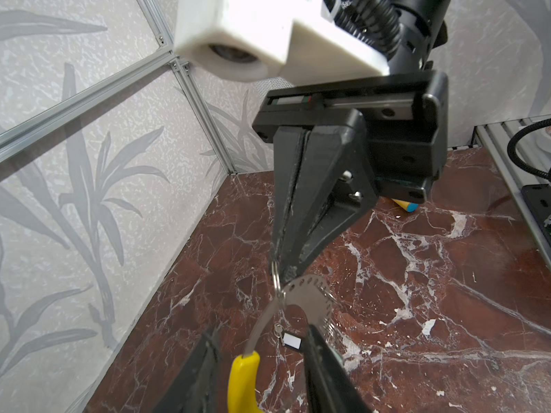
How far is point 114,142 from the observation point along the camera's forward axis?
0.518 meters

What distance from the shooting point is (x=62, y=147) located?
0.428 meters

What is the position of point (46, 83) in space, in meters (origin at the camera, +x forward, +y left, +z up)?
(0.406, 0.431, 0.217)

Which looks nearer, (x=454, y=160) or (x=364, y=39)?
(x=364, y=39)

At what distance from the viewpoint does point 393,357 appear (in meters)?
0.332

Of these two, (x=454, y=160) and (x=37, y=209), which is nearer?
(x=37, y=209)

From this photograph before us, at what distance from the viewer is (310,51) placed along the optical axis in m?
0.096

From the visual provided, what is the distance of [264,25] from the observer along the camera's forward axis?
0.067 m

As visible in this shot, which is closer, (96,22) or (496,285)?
(496,285)

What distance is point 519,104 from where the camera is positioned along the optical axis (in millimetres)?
548

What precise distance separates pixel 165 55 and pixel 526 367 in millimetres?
884

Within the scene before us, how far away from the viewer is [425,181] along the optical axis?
0.129 m

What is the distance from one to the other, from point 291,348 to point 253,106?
2.028ft

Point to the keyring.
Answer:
(311,286)

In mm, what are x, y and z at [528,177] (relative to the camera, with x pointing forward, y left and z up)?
(458, -466, 50)

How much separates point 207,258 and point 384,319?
40.1 cm

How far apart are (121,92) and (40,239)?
349 mm

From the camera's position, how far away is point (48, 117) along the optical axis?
37.8cm
